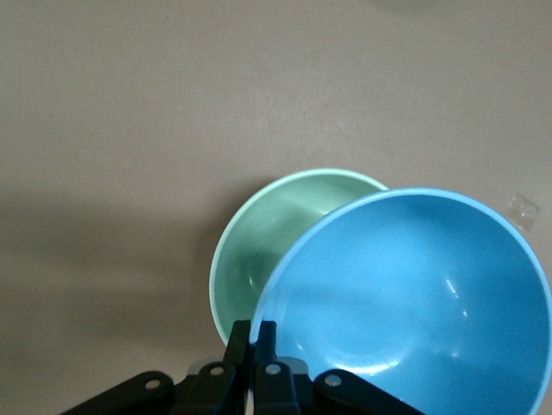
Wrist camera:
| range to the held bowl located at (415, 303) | 169 millimetres. |
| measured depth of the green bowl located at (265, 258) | 251 millimetres. |
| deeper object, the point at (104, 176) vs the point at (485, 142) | The point at (485, 142). |
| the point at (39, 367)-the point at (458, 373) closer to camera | The point at (458, 373). |
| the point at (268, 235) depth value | 246 millimetres. |
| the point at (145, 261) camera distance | 246 millimetres. |
